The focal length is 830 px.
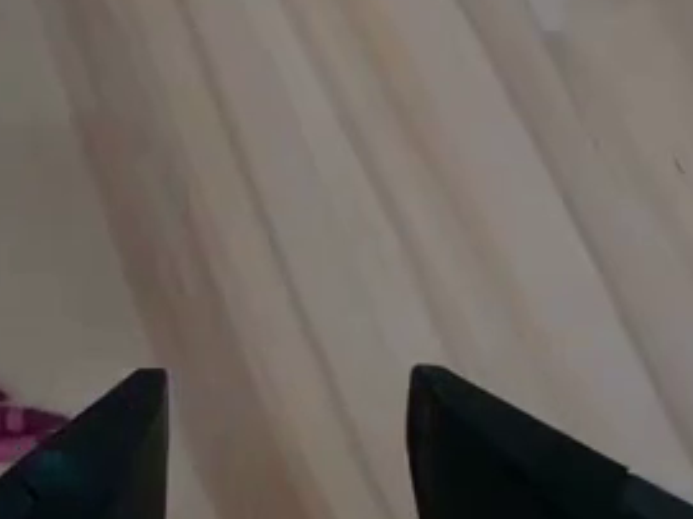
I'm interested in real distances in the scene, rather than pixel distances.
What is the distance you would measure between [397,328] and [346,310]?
0.056 ft

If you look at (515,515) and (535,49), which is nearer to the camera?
(515,515)

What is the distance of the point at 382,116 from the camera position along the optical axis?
0.957ft

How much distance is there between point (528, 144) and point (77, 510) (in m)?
0.250

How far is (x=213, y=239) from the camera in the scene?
10.84 inches

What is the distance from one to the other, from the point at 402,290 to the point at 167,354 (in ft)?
0.259

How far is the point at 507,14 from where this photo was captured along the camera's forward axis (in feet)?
1.003

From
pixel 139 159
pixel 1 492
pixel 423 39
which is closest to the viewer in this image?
pixel 1 492

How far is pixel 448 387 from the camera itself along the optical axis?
102mm

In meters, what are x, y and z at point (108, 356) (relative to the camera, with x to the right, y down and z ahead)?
(-0.077, 0.032, 0.262)

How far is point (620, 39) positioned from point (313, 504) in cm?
19.1

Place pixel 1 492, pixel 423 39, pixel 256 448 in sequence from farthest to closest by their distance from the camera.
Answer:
pixel 423 39, pixel 256 448, pixel 1 492

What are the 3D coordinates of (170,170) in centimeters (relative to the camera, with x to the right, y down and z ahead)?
(-6.1, -3.1, 28.0)

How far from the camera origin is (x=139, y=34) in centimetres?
29.2

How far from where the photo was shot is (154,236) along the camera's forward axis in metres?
0.274

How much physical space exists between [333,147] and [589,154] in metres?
0.085

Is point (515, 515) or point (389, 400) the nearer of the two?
point (515, 515)

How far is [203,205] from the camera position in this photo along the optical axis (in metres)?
0.278

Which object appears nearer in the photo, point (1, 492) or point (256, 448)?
point (1, 492)

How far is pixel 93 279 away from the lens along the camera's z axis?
10.56 inches

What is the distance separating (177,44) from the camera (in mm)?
292

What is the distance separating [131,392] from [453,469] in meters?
0.037

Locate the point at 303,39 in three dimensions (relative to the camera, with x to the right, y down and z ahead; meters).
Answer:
(-0.016, -0.078, 0.297)
